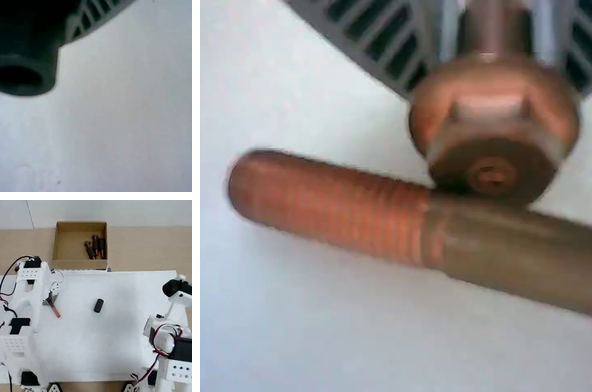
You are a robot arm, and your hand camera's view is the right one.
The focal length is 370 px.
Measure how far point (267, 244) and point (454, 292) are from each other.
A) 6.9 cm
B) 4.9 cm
A
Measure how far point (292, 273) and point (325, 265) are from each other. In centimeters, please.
1.4 cm
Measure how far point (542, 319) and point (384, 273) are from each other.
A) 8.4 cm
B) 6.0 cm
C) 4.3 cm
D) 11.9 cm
B
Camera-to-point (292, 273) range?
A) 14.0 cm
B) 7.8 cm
A
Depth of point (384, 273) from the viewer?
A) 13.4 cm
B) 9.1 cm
A
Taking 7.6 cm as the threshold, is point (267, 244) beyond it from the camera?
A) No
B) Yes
B
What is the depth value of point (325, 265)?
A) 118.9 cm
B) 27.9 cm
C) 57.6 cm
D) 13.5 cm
D
